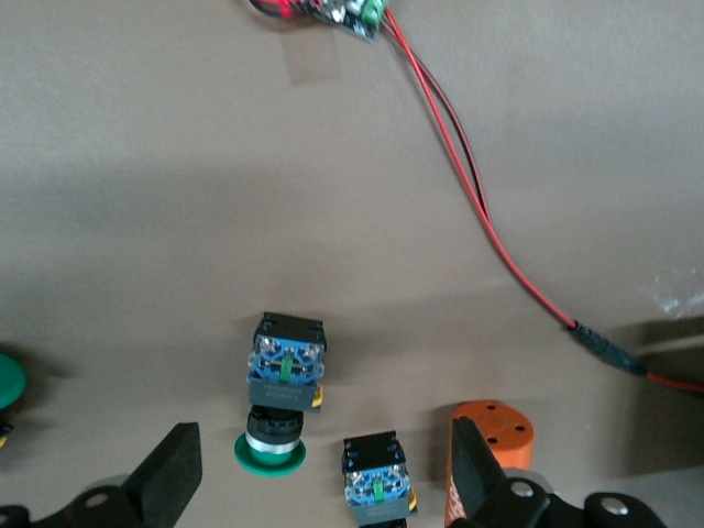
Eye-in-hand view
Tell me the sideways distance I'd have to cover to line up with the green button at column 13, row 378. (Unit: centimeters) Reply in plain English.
Lining my fingers up with the green button at column 13, row 378 takes a sideways move of 15.9 centimeters left.
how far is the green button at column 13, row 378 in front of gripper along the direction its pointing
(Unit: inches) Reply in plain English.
The forward distance from the fingertips along the tool axis to the green button at column 13, row 378 is 1.8 inches.
